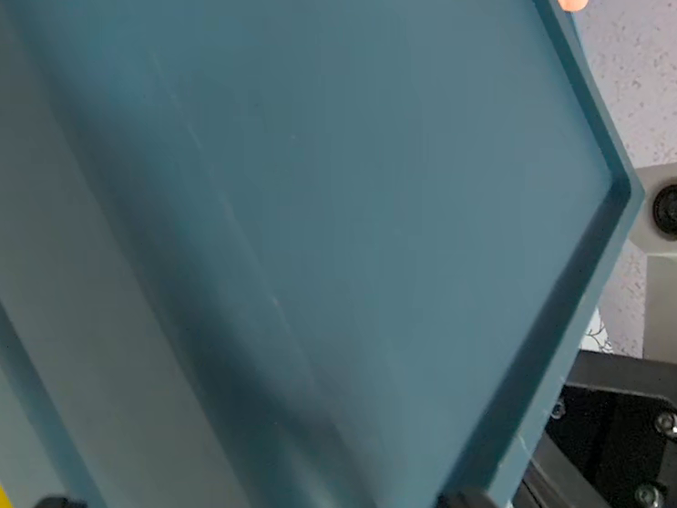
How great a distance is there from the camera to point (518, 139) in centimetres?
17.7

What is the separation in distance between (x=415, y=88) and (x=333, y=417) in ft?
0.249

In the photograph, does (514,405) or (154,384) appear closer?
(154,384)

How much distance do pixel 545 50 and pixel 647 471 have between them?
0.403ft

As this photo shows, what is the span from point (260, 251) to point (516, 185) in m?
0.094

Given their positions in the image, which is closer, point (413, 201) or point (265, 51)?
point (265, 51)

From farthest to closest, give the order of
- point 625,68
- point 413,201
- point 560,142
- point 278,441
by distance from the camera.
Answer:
point 625,68
point 560,142
point 413,201
point 278,441

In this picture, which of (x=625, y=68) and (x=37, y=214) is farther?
(x=625, y=68)

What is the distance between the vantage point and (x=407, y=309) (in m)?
0.126

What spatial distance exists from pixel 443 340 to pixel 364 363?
0.025 metres

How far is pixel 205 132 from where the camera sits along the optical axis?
0.096m

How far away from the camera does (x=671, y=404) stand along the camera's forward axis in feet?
0.649

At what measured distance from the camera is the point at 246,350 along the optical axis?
93mm

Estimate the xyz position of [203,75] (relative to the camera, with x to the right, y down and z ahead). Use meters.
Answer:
(-0.023, -0.028, 0.099)

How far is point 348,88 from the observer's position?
0.413 ft

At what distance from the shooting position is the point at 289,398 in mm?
96

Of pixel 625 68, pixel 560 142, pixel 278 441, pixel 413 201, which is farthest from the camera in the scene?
pixel 625 68

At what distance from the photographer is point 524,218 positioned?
169 millimetres

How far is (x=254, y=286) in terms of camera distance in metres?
0.094

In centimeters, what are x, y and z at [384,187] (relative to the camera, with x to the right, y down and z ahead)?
(0.9, -1.4, 12.8)

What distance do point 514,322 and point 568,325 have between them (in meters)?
0.018

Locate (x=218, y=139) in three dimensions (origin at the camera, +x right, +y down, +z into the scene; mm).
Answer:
(-20, -18, 98)

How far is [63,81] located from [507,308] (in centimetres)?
11.3
